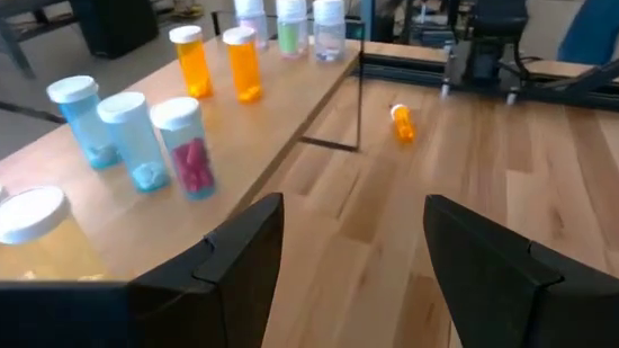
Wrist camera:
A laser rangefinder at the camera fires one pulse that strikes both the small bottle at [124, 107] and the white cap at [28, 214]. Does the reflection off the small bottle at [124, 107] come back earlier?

no

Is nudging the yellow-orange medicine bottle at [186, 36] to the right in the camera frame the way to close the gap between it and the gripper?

yes

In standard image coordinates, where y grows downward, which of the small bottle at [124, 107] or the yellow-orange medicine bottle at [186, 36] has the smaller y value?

the yellow-orange medicine bottle

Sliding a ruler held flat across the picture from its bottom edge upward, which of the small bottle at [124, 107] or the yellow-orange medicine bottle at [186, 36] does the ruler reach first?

the small bottle

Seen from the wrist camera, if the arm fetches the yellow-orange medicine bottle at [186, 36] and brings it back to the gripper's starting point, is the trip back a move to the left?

no

